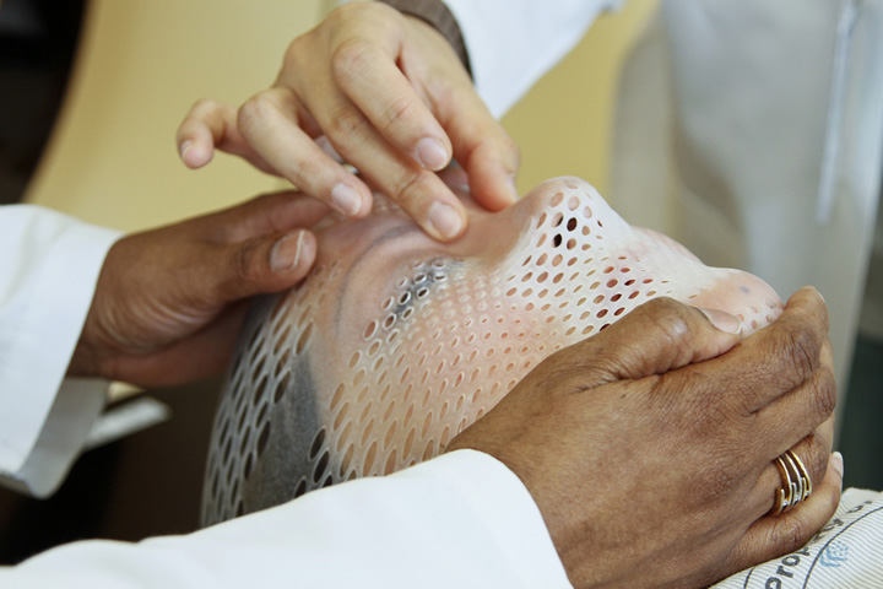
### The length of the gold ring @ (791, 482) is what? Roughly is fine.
2 cm

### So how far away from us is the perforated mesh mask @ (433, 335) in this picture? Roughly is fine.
49 cm

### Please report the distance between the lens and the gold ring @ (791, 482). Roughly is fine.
43 cm

